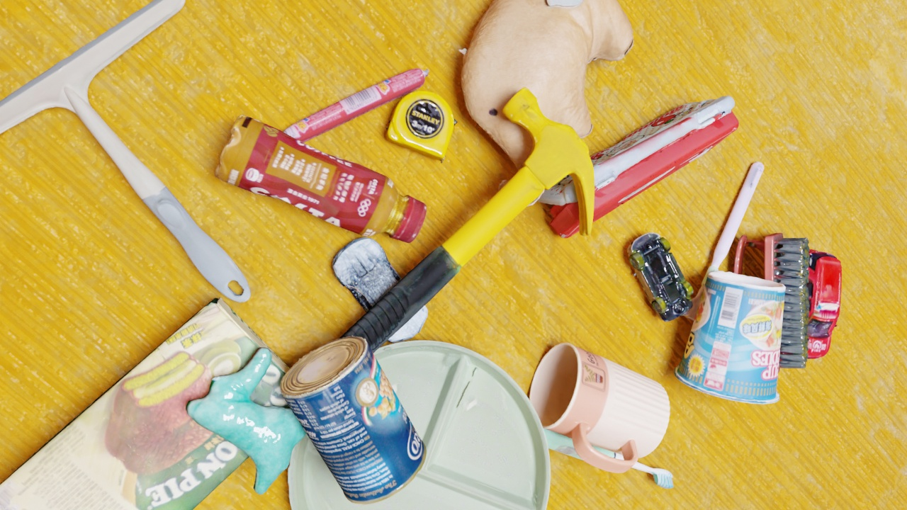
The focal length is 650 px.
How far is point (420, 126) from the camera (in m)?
0.582
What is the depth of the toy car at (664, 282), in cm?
65.9
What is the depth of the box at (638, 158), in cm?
62.3
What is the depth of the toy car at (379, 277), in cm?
58.7
